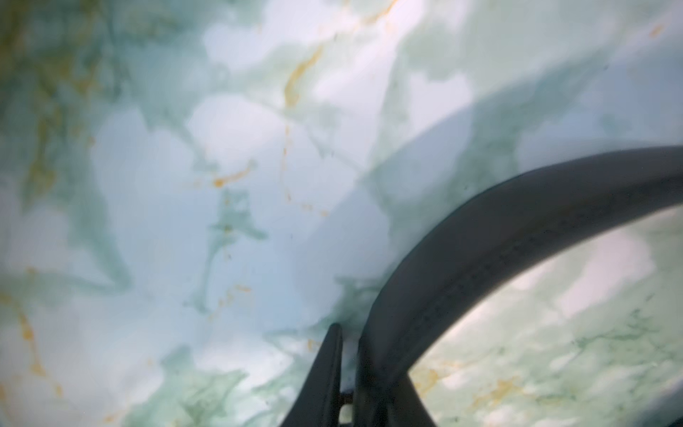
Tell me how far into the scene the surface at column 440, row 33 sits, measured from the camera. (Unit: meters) 0.068 m
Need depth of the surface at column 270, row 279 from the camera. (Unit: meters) 0.089 m
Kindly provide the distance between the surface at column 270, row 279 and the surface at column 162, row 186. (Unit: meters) 0.047 m
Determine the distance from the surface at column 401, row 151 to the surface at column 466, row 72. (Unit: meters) 0.028 m
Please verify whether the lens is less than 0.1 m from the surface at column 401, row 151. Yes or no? yes
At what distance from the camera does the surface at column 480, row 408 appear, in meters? 0.107 m
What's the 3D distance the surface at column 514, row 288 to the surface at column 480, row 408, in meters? 0.059 m
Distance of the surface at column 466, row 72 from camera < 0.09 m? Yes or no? yes
